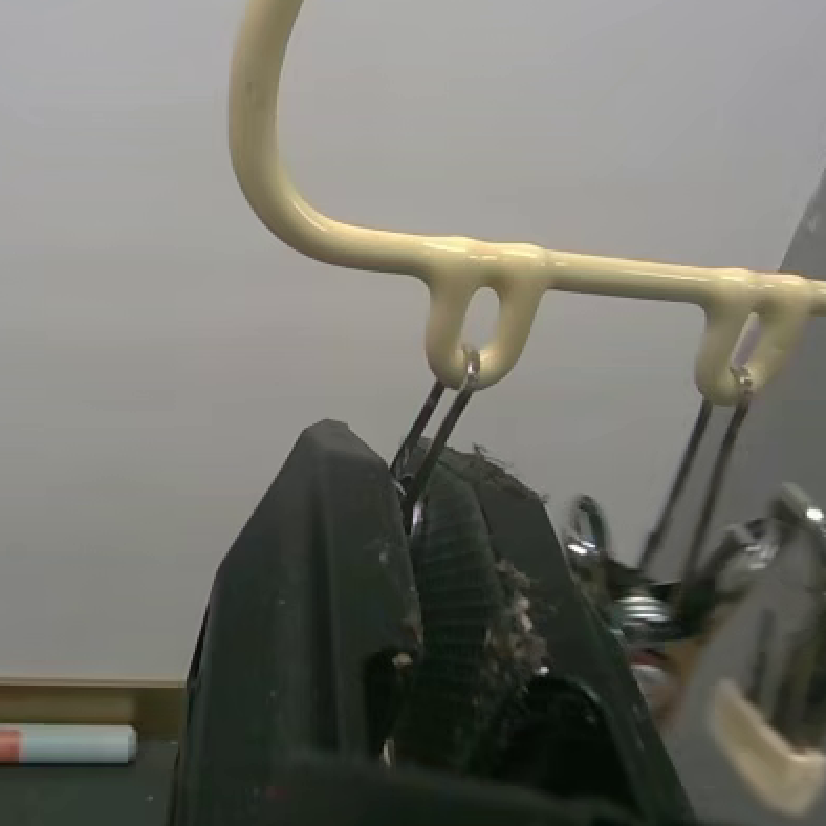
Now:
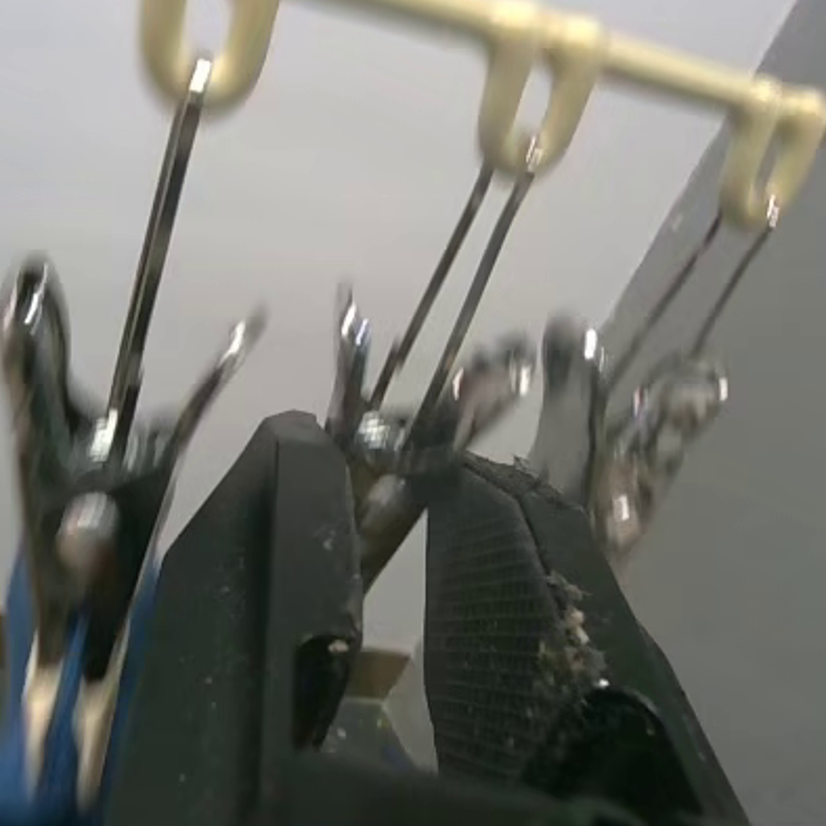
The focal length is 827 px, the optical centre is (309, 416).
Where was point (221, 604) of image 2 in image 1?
on the gripper
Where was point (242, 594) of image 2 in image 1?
on the gripper
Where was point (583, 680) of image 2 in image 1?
on the gripper
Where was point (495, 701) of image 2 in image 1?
on the gripper
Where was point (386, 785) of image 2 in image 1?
on the gripper
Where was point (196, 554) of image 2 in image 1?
on the gripper
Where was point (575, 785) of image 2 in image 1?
on the gripper
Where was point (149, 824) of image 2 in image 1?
on the gripper
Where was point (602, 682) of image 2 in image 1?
on the gripper
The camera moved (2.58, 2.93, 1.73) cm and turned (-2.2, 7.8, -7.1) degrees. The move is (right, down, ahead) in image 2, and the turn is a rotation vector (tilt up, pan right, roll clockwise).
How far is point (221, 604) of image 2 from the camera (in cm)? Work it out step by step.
Match in image 1: it moves with the camera, so can't triangulate
Depth by eye ≈ 6.9 cm
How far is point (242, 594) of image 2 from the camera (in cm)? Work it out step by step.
Match in image 1: it moves with the camera, so can't triangulate
Depth by eye ≈ 6.9 cm
